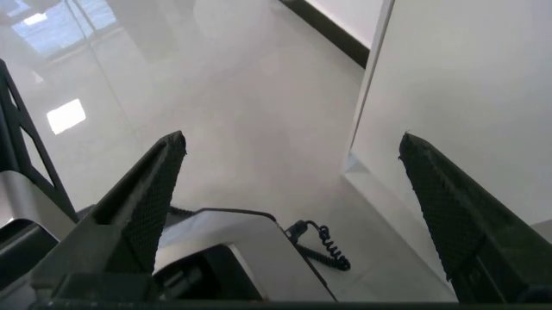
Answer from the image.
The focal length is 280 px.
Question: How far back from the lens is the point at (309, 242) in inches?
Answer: 16.5 inches.

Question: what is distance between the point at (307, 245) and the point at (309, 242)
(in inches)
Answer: 0.3 inches.

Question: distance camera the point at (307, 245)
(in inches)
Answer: 16.6 inches.

